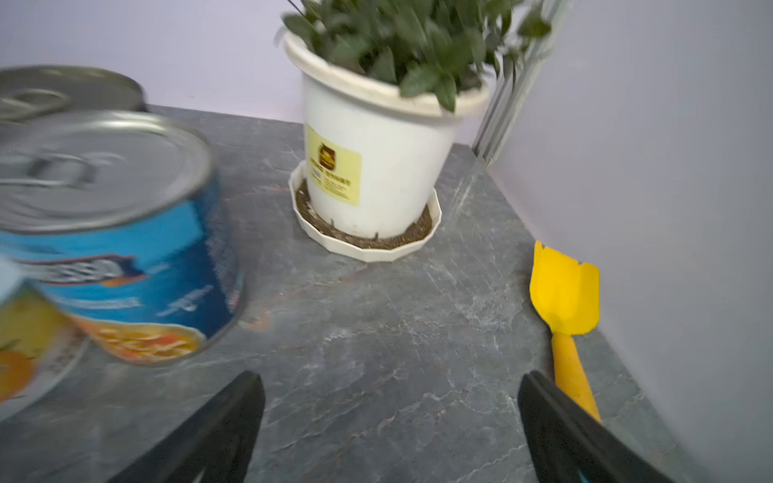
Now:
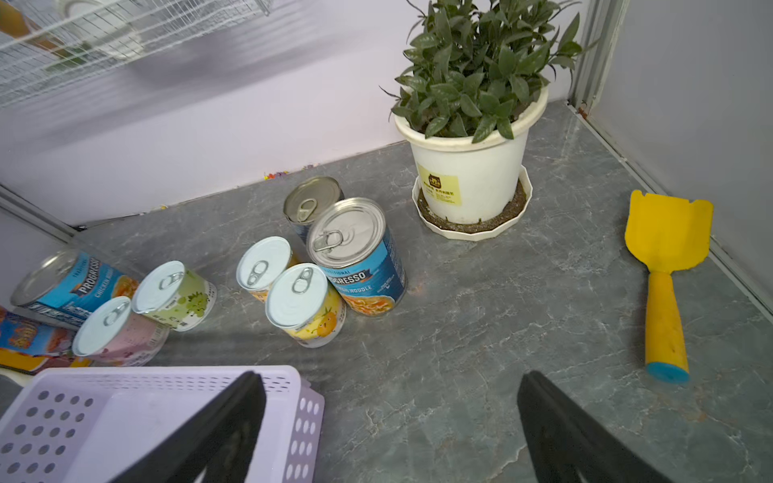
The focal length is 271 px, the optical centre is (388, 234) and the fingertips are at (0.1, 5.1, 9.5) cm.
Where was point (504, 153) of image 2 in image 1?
[429, 142]
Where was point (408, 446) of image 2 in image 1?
out of view
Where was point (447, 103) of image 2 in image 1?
[375, 20]
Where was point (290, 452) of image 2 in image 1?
out of view
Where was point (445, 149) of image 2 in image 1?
[355, 93]
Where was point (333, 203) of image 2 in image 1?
[106, 112]
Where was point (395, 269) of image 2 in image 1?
[218, 277]
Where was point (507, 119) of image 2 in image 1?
[453, 81]
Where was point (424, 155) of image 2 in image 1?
[320, 107]
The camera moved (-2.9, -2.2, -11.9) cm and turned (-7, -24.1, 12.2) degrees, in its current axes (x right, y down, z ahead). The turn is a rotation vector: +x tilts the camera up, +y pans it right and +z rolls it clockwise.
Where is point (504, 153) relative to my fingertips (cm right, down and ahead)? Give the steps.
In image 1: (429, 142)
Lens distortion: small
Corrected for the turn = (429, 142) rotated by (7, 24.1, -12.2) degrees = (537, 62)
Disparity in y = 62 - 153 = -91 px
Pixels from centre = 62 - 234 = -172 px
Depth = (focal length * move down - pixels from centre * move ahead) / disparity = (271 * (-2.2) - (-172) * (-11.9)) / (-91) = (-596.2 - 2046.8) / (-91) = -2643 / (-91) = 29.0 cm
Right of the camera ~ 12.4 cm
Down from the camera ~ -8.2 cm
From the fingertips = (right, down, depth) - fingertips = (12.4, -8.2, 29.0) - (0.1, 5.1, 9.5) = (12.3, -13.3, 19.5) cm
Between the fingers? no
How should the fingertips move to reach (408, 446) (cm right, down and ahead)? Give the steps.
In image 1: out of view, so can't triangulate
Estimated depth ~ 25.2 cm
Right of the camera ~ 1.9 cm
Down from the camera ~ 18.4 cm
From the fingertips = (right, down, depth) - fingertips = (1.9, 18.4, 25.2) - (0.1, 5.1, 9.5) = (1.8, 13.3, 15.7) cm
Between the fingers? no
